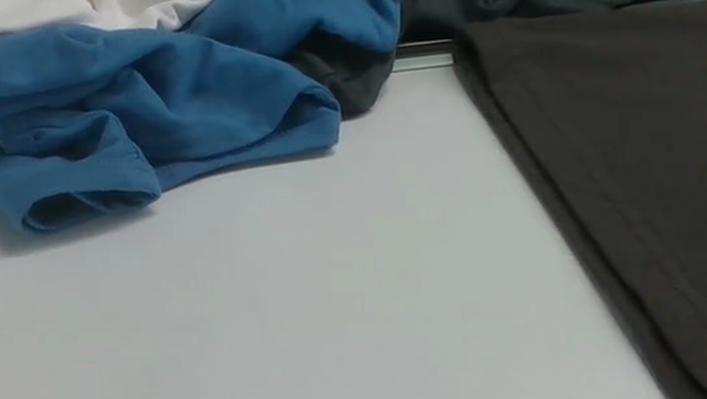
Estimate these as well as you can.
Query: So how far away from us is point (163, 7) in this picture?
Result: 51.6 centimetres
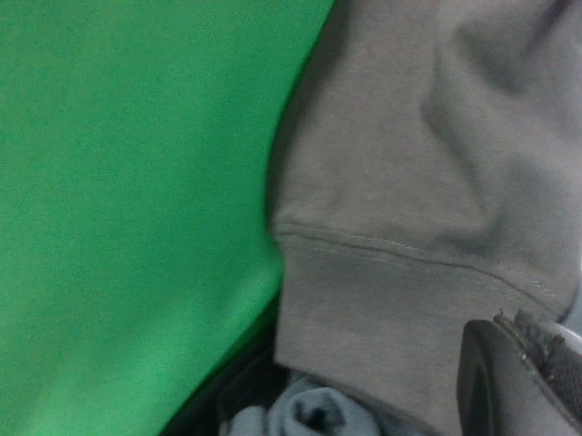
Query: So how far away from us is point (224, 194) in this picture?
Result: 18.4 centimetres
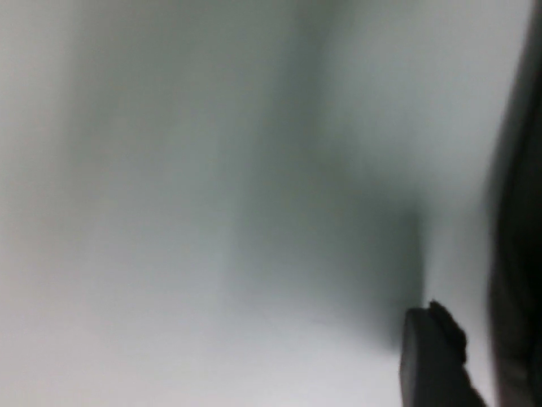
Query: So how far away from us is point (304, 130) in this picture?
Result: 11.6 centimetres
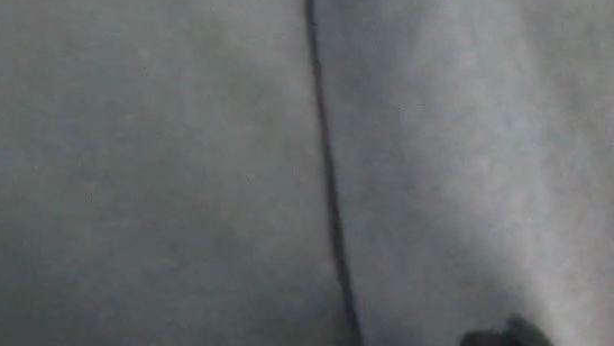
Query: So how far away from us is point (286, 84) in this picture?
Result: 14.8 centimetres
